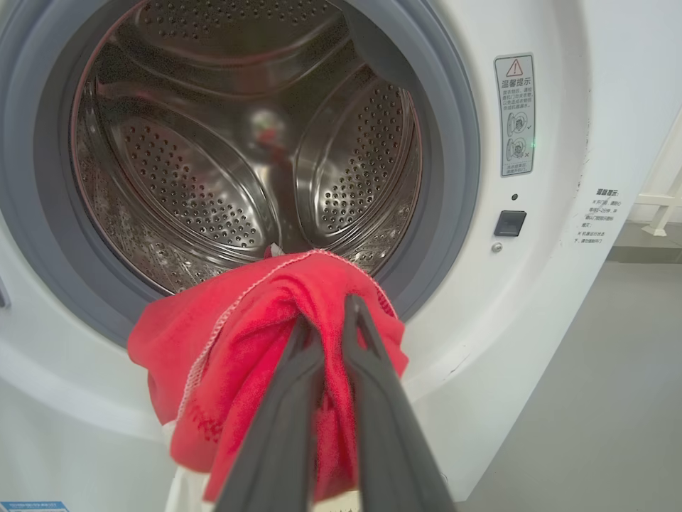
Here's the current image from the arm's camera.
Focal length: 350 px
Measured from the camera, the point at (629,180) is 26.2 centimeters away.
The point at (681,398) lies at roughly 75.9 centimeters from the camera.
The point at (232,109) lies at roughly 54.2 centimeters from the camera.
The camera's distance to the point at (657,290) comes out to 119.5 centimeters.
Comparing the point at (70,64) with the point at (153,166), the nearer to the camera is the point at (70,64).
Between the point at (454,52) and the point at (629,180), the distance is 17.2 centimeters.
From the viewpoint of this photo, the point at (454,52) is 21.7 centimeters away.
Straight-line distance, the point at (153,166) to the point at (657,290): 158.9 centimeters.
